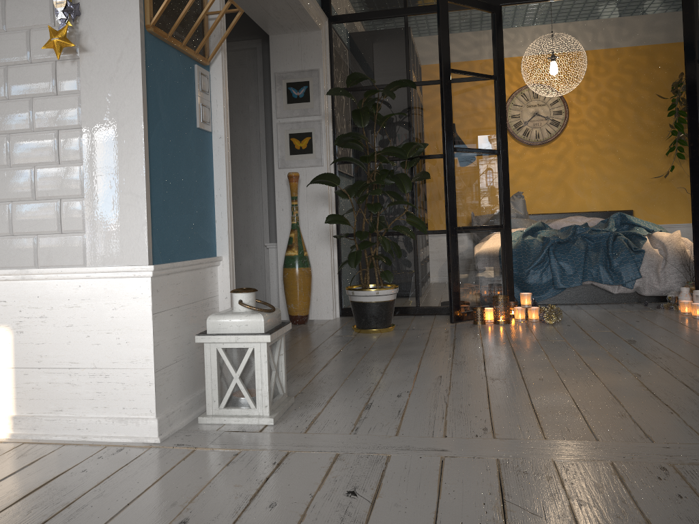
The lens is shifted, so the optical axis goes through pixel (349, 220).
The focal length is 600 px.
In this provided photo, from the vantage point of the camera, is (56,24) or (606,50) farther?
(606,50)

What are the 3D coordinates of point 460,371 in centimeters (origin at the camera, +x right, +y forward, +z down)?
(52, 284, 71)

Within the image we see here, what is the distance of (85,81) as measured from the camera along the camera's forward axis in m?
2.07

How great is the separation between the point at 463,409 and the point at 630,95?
5.76 meters

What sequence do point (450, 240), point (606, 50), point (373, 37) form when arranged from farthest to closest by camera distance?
1. point (606, 50)
2. point (373, 37)
3. point (450, 240)

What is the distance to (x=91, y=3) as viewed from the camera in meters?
2.07

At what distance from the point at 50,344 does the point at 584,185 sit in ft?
20.2

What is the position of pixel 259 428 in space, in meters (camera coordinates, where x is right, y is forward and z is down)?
(-0.32, 2.12, 0.73)

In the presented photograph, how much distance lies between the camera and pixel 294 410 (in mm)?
2326

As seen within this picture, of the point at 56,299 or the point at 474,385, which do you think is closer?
the point at 56,299

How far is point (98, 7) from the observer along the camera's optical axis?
206cm

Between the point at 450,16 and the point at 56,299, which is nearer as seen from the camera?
the point at 56,299

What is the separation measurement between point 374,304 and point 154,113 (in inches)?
86.4

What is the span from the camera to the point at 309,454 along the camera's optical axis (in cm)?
187

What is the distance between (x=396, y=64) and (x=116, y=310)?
325cm

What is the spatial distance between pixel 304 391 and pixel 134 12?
5.35ft

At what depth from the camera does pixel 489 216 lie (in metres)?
4.40

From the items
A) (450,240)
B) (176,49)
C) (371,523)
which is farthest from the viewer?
(450,240)

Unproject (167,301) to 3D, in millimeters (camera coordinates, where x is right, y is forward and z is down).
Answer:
(-648, 2152, 289)

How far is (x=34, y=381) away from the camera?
2.13 m

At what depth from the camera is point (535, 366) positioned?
9.45 ft

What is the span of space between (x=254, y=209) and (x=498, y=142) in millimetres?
2077

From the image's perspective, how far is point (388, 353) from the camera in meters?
3.32
